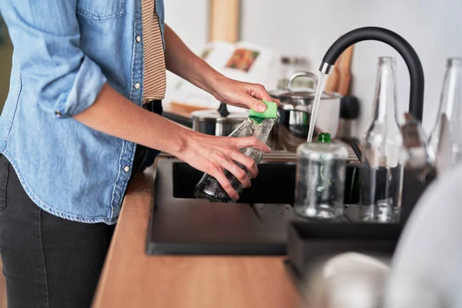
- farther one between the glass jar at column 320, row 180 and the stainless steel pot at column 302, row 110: The stainless steel pot.
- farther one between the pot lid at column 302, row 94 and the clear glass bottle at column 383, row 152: The pot lid.
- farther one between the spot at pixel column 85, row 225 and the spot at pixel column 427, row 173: The spot at pixel column 85, row 225.
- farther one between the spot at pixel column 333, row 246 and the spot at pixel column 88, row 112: The spot at pixel column 88, row 112.
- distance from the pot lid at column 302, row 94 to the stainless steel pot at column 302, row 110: 0.05 m.
